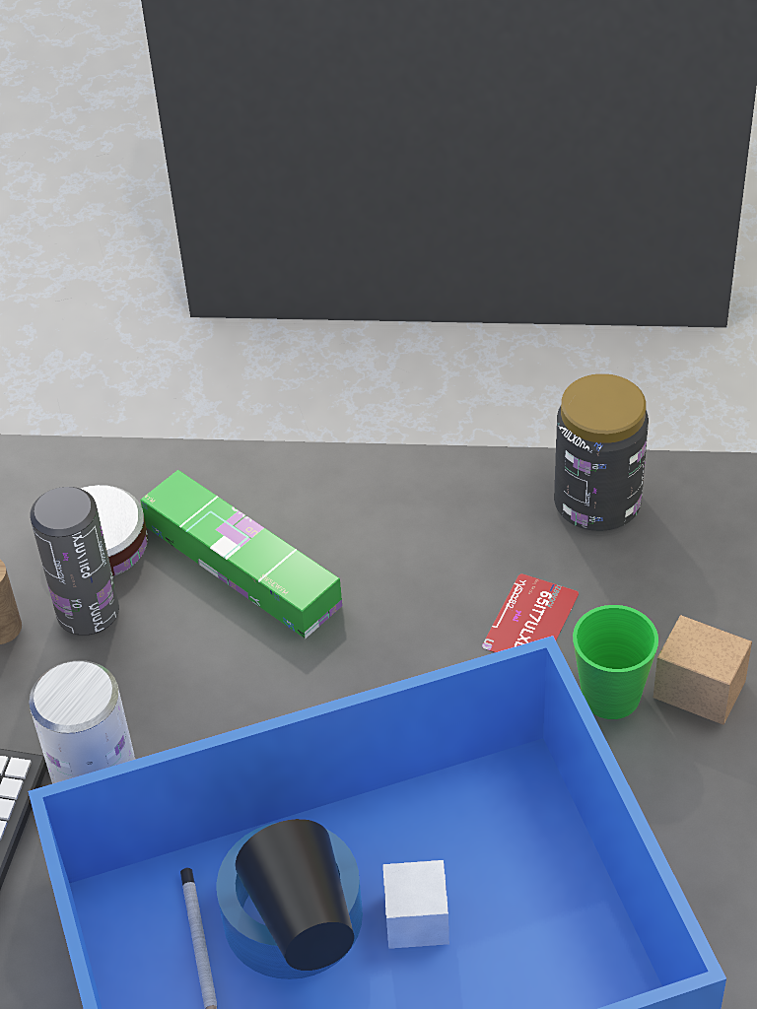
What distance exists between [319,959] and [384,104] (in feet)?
5.746

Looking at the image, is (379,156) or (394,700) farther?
(379,156)

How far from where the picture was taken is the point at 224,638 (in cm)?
161.8

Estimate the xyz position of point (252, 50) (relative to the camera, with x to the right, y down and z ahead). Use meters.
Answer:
(-0.180, -0.650, 2.787)

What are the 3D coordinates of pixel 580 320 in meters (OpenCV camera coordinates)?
(0.324, -0.296, 3.130)

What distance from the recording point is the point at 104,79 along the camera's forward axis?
3642mm

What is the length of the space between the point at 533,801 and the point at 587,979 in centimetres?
15.5

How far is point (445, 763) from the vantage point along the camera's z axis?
4.967ft

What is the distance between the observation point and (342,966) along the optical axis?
1.409 m

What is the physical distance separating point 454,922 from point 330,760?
151 millimetres

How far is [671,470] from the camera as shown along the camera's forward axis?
5.649 feet

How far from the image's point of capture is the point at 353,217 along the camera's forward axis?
118.28 inches

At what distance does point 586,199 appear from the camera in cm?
294.5

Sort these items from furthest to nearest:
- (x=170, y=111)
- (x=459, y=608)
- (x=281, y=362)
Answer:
(x=281, y=362)
(x=170, y=111)
(x=459, y=608)

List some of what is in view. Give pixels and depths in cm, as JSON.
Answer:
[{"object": "cup", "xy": [614, 648], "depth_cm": 155.4}]

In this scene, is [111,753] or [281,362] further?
[281,362]

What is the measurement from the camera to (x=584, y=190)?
2.932m

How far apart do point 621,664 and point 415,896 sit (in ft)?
0.928
